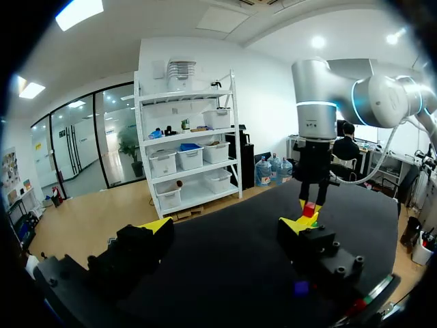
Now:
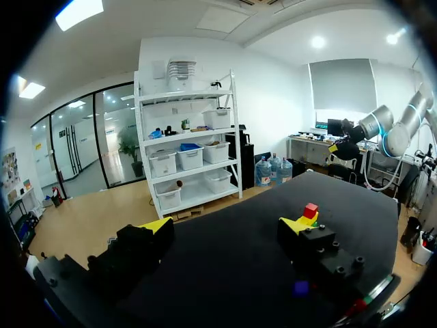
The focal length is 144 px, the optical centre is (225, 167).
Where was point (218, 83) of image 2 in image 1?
[218, 83]
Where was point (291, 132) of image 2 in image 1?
[291, 132]
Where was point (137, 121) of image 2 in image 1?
[137, 121]
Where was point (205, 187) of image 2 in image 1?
[205, 187]
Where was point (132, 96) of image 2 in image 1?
[132, 96]
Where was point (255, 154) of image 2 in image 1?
[255, 154]
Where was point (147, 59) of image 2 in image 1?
[147, 59]
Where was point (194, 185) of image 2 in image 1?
[194, 185]
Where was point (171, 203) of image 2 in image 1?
[171, 203]
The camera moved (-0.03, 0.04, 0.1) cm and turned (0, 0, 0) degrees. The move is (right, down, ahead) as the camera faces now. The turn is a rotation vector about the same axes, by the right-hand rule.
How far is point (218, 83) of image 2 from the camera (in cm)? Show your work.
Same point in image 1: (218, 83)
Lens distortion: too large to triangulate
Estimated depth: about 149.0 cm
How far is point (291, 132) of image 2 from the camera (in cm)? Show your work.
Same point in image 1: (291, 132)
Lens distortion: too large to triangulate
Estimated depth: about 286.3 cm
